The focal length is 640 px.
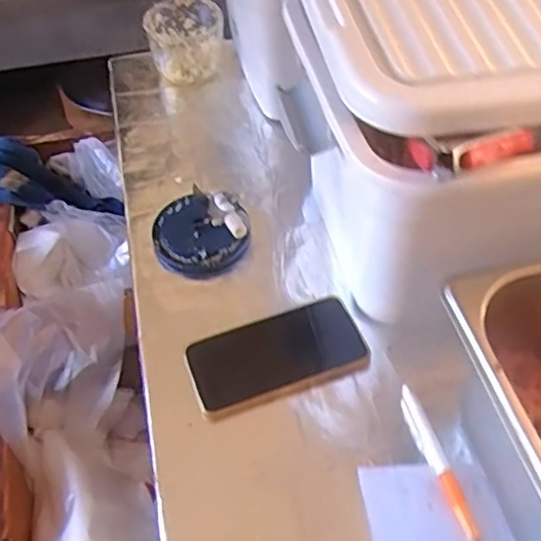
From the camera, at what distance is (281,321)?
0.61 meters

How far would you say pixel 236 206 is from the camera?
2.138 feet

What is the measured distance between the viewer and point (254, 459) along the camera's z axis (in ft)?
1.75

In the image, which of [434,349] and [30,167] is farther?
[30,167]

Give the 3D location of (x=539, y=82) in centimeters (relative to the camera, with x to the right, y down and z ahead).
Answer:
(18.4, -12.9, 44.4)

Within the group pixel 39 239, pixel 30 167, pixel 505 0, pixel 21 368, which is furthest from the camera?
pixel 30 167

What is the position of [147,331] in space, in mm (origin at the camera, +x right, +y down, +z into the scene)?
(-119, 58, 611)

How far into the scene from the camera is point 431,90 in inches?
17.23

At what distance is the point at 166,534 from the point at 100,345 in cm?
22.6

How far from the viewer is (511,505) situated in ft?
1.65

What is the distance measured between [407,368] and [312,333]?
0.09 metres

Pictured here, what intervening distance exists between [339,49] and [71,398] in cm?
45.4

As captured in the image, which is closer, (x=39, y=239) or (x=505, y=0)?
(x=505, y=0)

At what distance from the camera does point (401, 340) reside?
590 mm

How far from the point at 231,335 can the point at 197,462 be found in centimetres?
12.2

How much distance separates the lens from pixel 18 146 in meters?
0.84

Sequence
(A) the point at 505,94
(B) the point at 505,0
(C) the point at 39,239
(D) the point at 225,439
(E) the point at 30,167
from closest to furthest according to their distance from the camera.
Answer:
(A) the point at 505,94
(B) the point at 505,0
(D) the point at 225,439
(C) the point at 39,239
(E) the point at 30,167

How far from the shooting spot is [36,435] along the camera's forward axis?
27.60 inches

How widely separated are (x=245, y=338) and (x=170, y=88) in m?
0.39

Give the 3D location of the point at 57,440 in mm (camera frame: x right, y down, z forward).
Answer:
(-229, 183, 683)

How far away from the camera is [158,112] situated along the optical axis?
0.81m

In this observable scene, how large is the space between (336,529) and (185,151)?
463 mm

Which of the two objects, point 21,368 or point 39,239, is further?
point 39,239
